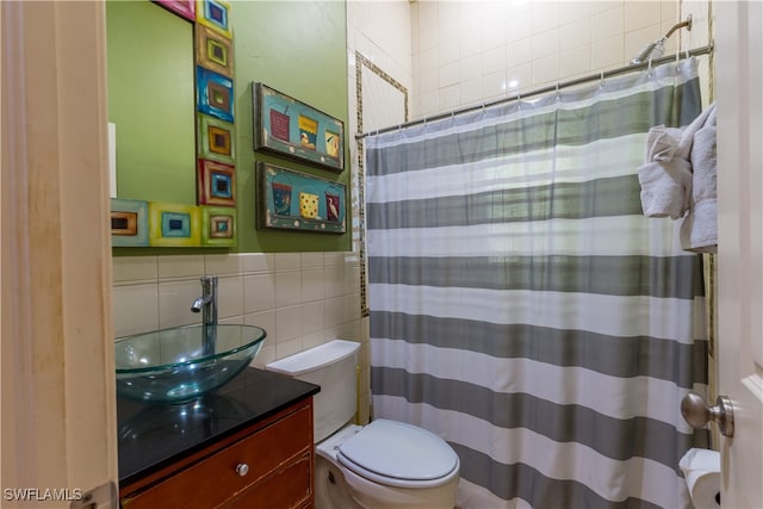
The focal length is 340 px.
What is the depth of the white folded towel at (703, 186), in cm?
72.3
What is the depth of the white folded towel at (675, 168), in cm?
78.7
